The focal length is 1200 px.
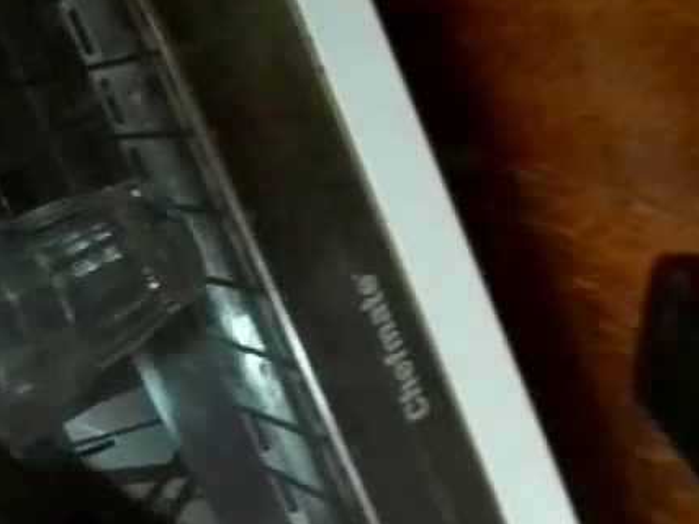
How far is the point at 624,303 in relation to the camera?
29.7 centimetres

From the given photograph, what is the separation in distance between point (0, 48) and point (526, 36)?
246 millimetres

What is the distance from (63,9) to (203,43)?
0.047m

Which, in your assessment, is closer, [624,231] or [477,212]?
[624,231]

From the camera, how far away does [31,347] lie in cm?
28.5

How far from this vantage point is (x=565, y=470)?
0.354m

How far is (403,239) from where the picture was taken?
0.289 meters

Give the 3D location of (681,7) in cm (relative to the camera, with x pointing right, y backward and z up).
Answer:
(6.0, -23.8, 4.8)

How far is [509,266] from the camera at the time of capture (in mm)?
326

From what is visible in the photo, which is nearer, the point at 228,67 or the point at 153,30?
the point at 228,67

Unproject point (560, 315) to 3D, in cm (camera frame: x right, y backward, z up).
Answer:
(5.0, -31.8, -1.3)

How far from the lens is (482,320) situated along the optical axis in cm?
30.1

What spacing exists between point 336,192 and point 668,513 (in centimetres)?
11.3

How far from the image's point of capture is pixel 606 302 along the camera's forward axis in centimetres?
30.2

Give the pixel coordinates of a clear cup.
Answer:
(94, 279)

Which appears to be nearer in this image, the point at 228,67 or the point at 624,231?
the point at 624,231

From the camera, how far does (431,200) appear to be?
0.290 metres

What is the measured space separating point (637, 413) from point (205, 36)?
0.477ft
